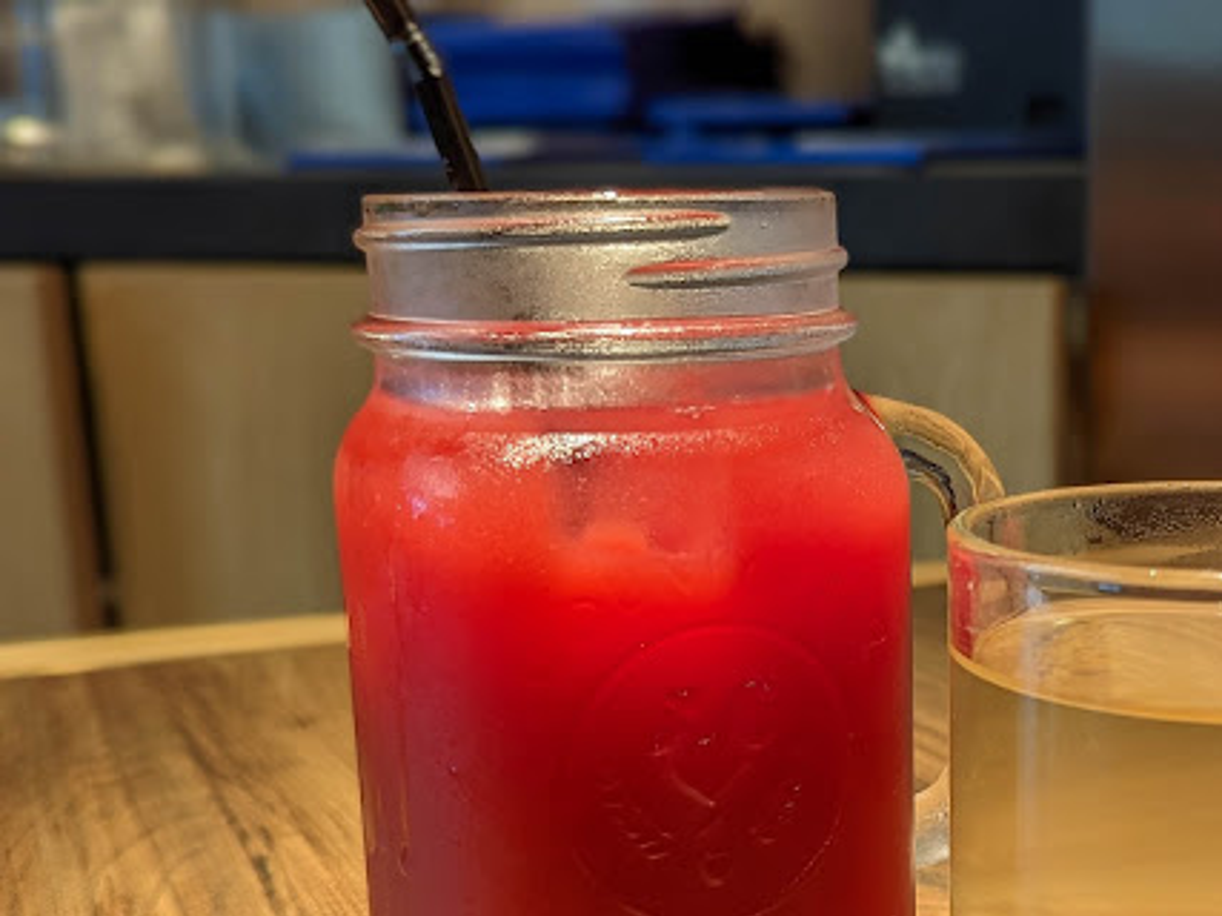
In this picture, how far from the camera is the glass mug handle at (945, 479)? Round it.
45 cm

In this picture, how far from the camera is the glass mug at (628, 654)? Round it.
40 cm

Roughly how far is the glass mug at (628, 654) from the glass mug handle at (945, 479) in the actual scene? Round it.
7 cm

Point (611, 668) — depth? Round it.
40 cm

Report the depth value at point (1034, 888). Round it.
39 cm

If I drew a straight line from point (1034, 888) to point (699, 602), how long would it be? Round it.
6 cm

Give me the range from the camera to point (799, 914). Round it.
42 cm

